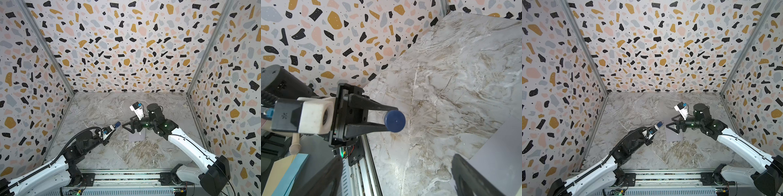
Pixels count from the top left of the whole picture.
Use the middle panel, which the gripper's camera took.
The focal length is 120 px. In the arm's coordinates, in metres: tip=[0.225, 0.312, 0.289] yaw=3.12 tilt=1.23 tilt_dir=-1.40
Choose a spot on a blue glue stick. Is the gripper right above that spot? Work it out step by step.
Blue glue stick: at (394, 121)
Where the gripper would land: (449, 188)
Error right in the picture ≈ -0.012 m
Error up in the picture ≈ 0.046 m
Picture right, in the arm's axes = (cos(yaw), sin(yaw)) = (cos(3.12), sin(3.12)) = (-1.000, 0.022)
Picture up, in the arm's axes = (-sin(yaw), cos(yaw)) = (-0.022, -1.000)
Move = error right * picture right + error up * picture up = -0.012 * (-1.000, 0.022) + 0.046 * (-0.022, -1.000) = (0.011, -0.046) m
Goal = tip + move = (0.225, 0.312) + (0.011, -0.046) = (0.236, 0.266) m
Distance to move = sqrt(0.011^2 + (-0.046)^2) = 0.047 m
Lined up (within 0.02 m)? 0.047 >= 0.02, so no
